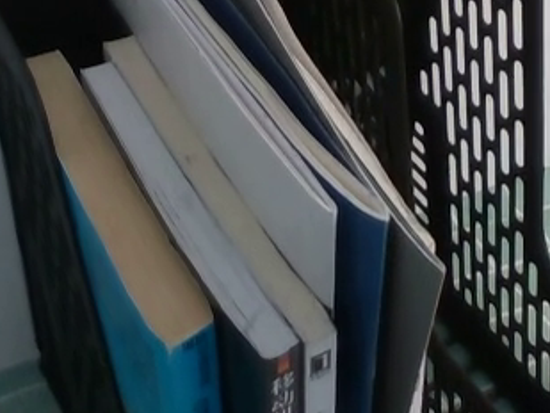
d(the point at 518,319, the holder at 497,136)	11.1 cm
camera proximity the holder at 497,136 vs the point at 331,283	The point at 331,283
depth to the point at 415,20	61.1 cm
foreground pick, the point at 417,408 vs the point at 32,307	The point at 417,408
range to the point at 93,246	41.7 cm
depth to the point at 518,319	61.5 cm
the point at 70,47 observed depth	49.9 cm
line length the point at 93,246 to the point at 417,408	13.6 cm
